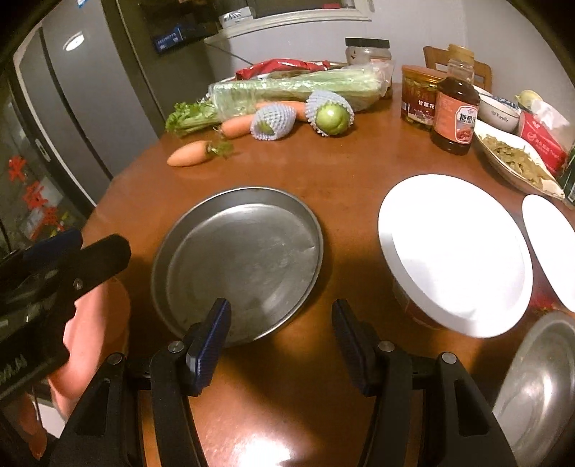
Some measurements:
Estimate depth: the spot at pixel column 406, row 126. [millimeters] About 268 mm.
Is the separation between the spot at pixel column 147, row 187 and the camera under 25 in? yes
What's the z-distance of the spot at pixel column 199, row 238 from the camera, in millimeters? 196 mm.
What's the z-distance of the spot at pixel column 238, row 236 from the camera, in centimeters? Approximately 19.0 cm.
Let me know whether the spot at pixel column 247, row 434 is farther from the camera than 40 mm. yes
